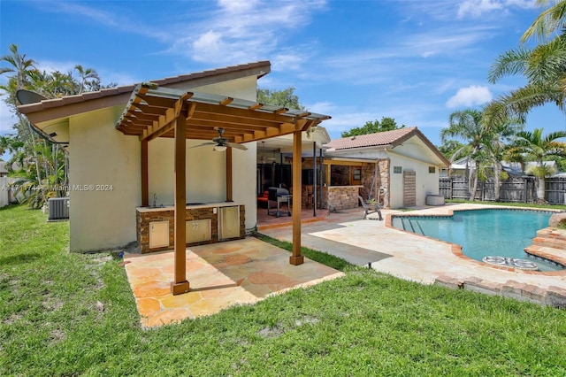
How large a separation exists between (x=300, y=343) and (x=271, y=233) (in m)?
6.92

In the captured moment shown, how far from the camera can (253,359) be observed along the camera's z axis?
10.1 feet

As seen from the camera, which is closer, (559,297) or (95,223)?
(559,297)

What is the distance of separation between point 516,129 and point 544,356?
25260 mm

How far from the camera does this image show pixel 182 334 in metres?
3.63

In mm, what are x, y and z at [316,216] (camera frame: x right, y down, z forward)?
(1547, 1300, 13219)

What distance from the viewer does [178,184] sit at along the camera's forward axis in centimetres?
505

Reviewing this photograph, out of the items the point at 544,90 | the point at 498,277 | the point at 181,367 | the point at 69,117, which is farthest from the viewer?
the point at 544,90

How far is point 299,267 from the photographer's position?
6.40 meters

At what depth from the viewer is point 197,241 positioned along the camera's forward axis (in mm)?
8297

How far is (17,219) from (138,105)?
12.9 metres

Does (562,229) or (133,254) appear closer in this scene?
(133,254)

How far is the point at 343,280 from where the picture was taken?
17.8 feet

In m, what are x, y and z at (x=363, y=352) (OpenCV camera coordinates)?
(0.91, 1.84, 3.17)

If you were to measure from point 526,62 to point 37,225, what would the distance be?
20.3 metres

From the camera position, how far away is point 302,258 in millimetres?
6727

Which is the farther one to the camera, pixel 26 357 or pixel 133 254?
pixel 133 254

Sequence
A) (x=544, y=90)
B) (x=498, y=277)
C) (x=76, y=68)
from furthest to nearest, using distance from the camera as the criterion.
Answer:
1. (x=76, y=68)
2. (x=544, y=90)
3. (x=498, y=277)

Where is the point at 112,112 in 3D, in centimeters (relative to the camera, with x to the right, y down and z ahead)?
(-456, -203, 759)

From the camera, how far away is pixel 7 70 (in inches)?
670

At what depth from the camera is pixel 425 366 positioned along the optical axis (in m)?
2.92

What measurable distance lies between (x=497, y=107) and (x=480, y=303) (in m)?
11.3

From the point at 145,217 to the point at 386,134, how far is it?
17.6m
